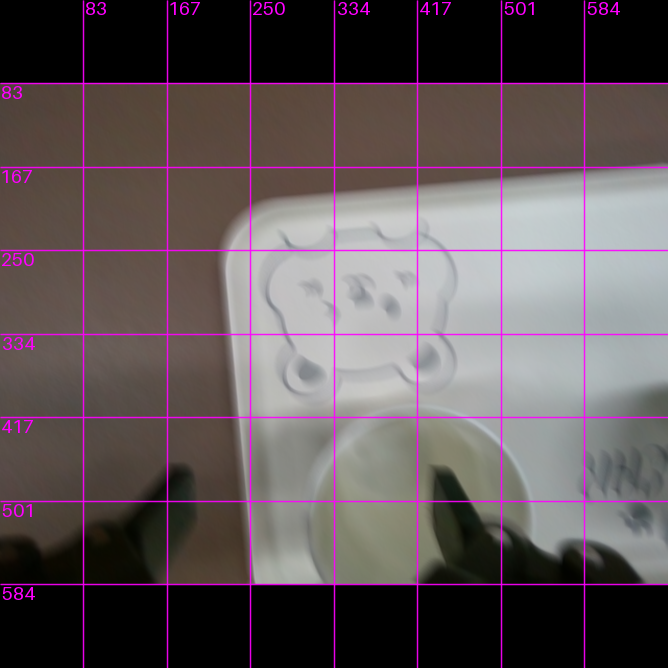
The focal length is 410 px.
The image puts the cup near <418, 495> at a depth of 0.216 metres.
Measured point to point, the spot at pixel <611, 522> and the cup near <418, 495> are 0.107 metres apart.
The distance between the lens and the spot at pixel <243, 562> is 0.218 metres.
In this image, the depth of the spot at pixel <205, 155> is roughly 0.222 metres.
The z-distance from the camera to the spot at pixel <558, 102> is 0.223 metres.
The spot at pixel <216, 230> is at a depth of 0.222 metres.
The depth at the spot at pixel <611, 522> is 0.219 metres.
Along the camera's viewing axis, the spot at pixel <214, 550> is 0.218 metres out.
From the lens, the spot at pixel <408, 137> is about 0.222 metres away.
